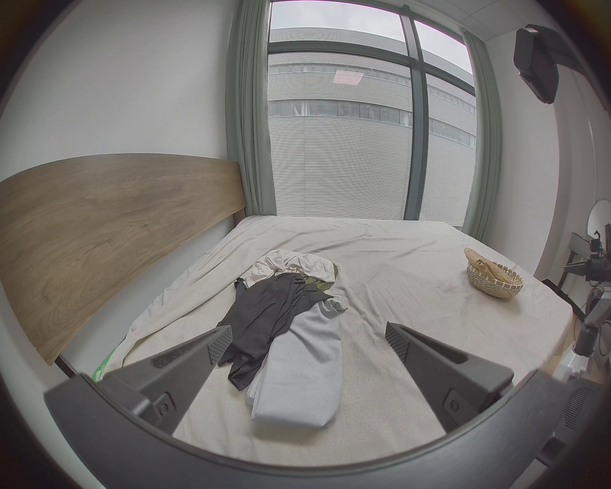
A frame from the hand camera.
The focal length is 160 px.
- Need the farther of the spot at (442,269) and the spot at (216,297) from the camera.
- The spot at (442,269)
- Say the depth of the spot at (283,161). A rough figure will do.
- Roughly 137 cm
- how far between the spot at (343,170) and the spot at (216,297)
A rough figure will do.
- Roughly 139 cm
